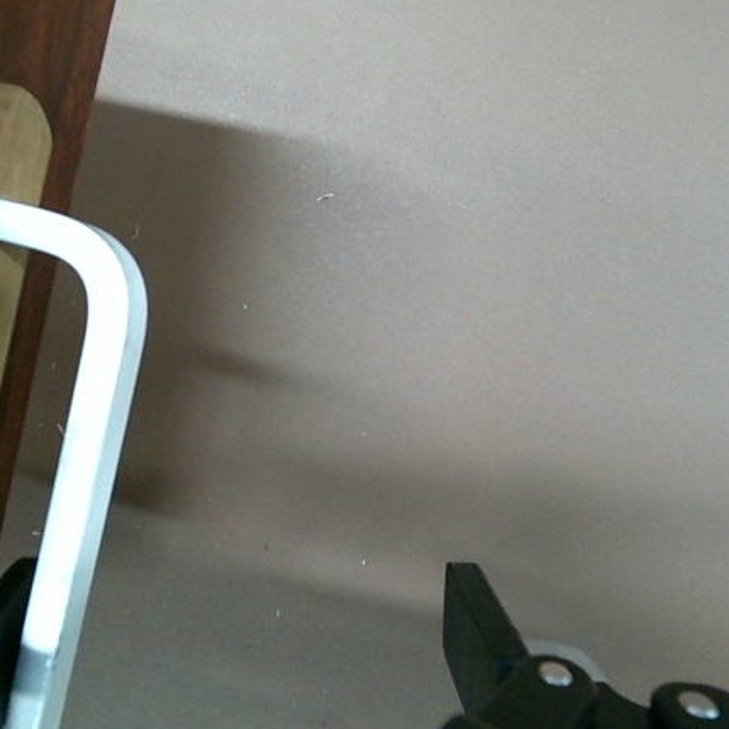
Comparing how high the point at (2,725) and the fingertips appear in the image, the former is lower.
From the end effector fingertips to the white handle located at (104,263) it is 93 mm.
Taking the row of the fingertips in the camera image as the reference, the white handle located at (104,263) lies above it.
